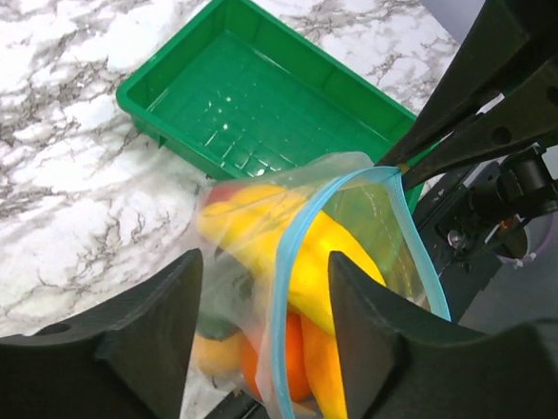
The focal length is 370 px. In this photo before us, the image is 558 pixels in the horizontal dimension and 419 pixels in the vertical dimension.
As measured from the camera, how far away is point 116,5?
52.3 cm

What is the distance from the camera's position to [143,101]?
45.6 centimetres

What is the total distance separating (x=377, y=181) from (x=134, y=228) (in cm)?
30.7

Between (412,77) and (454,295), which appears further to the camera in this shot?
(412,77)

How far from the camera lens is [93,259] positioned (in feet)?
1.312

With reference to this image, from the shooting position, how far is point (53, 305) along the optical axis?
1.226 feet

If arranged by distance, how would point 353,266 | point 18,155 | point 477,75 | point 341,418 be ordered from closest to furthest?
point 353,266
point 477,75
point 341,418
point 18,155

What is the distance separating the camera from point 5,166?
406 millimetres

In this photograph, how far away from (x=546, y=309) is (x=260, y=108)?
528 millimetres

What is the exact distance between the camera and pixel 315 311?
24.2 centimetres

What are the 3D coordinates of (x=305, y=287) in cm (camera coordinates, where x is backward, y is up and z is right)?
(-23.3, -4.8, 1.7)

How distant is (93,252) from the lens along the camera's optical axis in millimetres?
402

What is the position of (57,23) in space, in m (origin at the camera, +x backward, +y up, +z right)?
(-0.485, 0.243, -0.290)

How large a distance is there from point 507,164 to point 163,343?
527mm

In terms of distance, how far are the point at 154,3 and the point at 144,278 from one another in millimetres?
403

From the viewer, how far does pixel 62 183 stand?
1.369 feet

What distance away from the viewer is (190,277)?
0.417 feet

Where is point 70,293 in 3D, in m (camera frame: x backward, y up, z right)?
(-0.382, -0.087, -0.215)

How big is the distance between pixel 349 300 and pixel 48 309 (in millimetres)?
375

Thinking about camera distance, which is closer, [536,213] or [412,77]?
[536,213]

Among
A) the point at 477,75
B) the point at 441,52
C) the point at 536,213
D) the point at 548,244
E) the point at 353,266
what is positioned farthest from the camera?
the point at 441,52

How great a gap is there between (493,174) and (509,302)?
0.679ft
